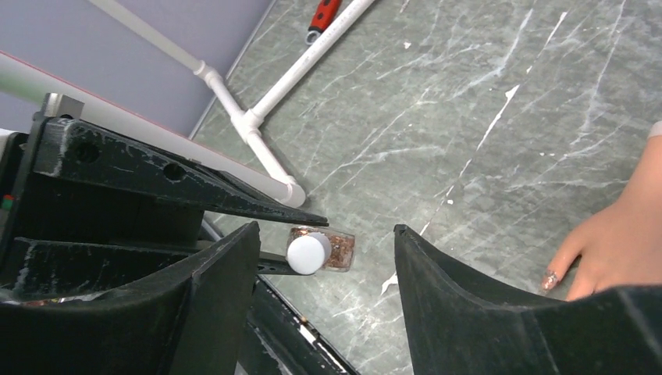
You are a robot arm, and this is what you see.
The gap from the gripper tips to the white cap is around 0.013 metres.
